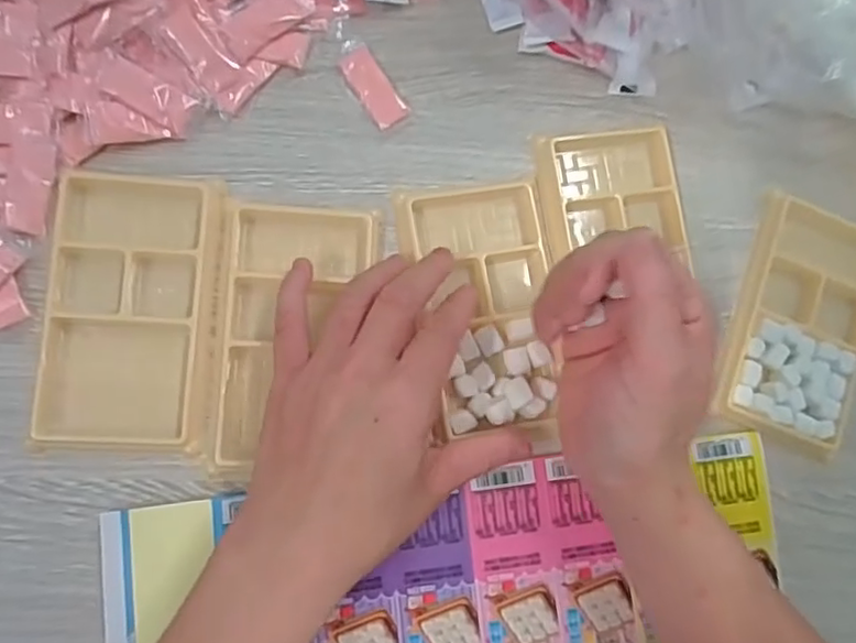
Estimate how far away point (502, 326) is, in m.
0.341
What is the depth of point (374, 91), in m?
0.365
